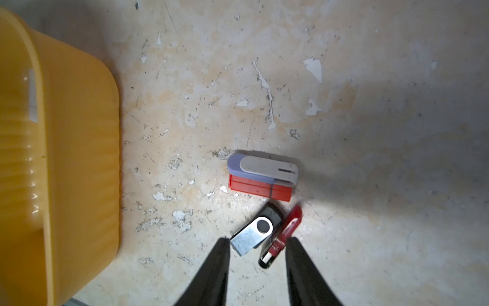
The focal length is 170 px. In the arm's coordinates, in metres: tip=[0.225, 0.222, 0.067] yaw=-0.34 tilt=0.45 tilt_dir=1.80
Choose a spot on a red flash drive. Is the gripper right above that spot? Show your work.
Red flash drive: pixel (293, 220)
Going straight down, the gripper lands at: (265, 208)
Gap right in the image ≈ 0.022 m
Gap up in the image ≈ -0.006 m
Image right, in the arm's axes = (cos(yaw), sin(yaw)) = (cos(-0.34), sin(-0.34)) = (0.943, -0.333)
Image up, in the arm's axes = (-sin(yaw), cos(yaw)) = (0.333, 0.943)
Move = gap right × image right + gap up × image up = 0.022 × (0.943, -0.333) + (-0.006) × (0.333, 0.943) = (0.019, -0.013) m
New position = tip + move = (0.225, 0.222) + (0.019, -0.013) = (0.244, 0.209) m
Distance to move = √(0.019² + (-0.013)²) = 0.023 m
Lined up (within 0.02 m)? 0.023 ≥ 0.02, so no
